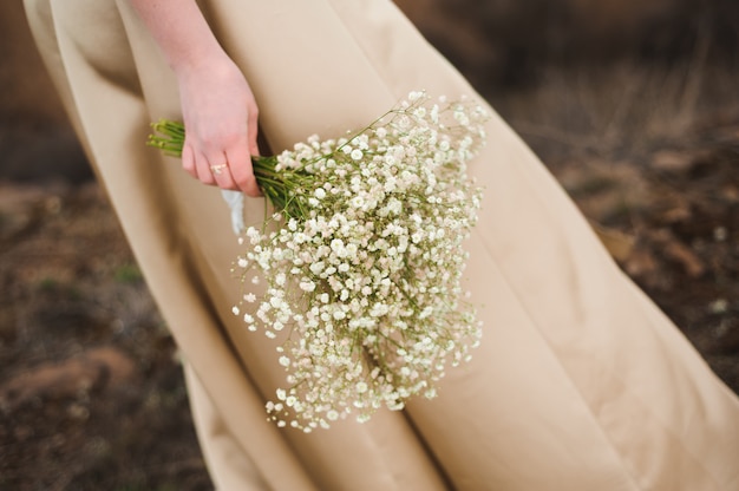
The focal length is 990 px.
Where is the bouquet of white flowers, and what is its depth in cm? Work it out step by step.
Location: (364, 260)
Edge pixels: (321, 425), (413, 92)
Span in the image = sqrt((413 - 321)^2 + (425 - 92)^2) = 345 px
Actual span ≈ 32.0 cm
Distance from the camera = focal length * actual span / span in the image = 990 * 32.0 / 345 = 91.8 cm
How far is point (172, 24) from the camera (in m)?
0.94
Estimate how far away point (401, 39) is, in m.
1.04
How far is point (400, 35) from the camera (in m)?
1.04
